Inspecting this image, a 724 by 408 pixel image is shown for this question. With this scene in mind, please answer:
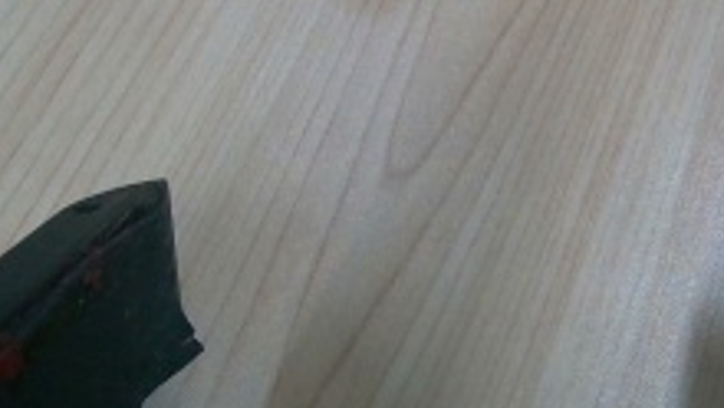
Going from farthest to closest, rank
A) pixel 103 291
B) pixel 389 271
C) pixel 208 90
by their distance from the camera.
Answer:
pixel 208 90, pixel 389 271, pixel 103 291

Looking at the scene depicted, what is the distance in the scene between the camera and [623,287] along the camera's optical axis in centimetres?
11.2

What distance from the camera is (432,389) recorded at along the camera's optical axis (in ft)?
0.366

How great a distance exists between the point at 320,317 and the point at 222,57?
58 millimetres

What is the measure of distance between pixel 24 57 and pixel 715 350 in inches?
5.65

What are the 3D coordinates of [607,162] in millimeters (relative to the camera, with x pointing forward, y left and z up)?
(121, -43, 7)

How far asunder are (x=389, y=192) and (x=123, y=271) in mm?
54

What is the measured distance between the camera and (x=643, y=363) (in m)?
0.107

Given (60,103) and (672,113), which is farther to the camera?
(60,103)

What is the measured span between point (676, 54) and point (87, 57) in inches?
4.59

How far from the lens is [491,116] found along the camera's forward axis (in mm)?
129

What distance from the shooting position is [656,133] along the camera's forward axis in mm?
121

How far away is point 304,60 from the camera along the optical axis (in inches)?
5.55

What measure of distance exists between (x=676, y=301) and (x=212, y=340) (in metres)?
0.076

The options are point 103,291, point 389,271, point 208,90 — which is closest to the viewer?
point 103,291

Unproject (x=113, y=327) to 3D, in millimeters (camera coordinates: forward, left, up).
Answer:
(82, 27, -14)

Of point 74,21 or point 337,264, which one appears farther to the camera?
point 74,21

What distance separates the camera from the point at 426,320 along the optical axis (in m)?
0.116

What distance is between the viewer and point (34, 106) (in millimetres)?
149

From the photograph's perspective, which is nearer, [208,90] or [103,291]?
[103,291]

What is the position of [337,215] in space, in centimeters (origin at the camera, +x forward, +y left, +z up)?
(12.6, 0.4, -0.2)

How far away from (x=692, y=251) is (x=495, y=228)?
32mm

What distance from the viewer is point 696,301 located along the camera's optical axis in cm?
10.9
